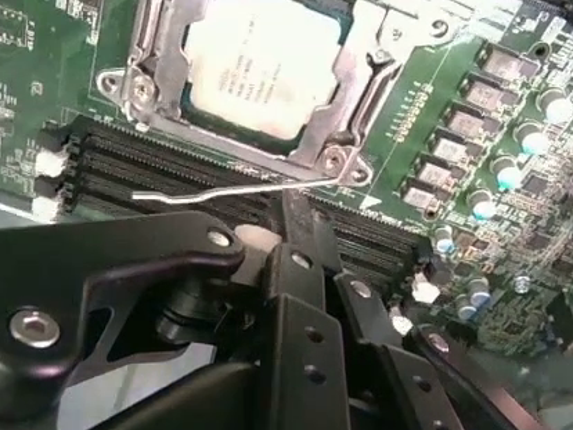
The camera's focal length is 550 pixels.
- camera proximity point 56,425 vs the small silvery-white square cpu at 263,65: Point 56,425.
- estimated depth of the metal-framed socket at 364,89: 18.3 cm.
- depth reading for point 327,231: 14.6 cm.
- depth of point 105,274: 8.4 cm.
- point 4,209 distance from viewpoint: 22.0 cm.
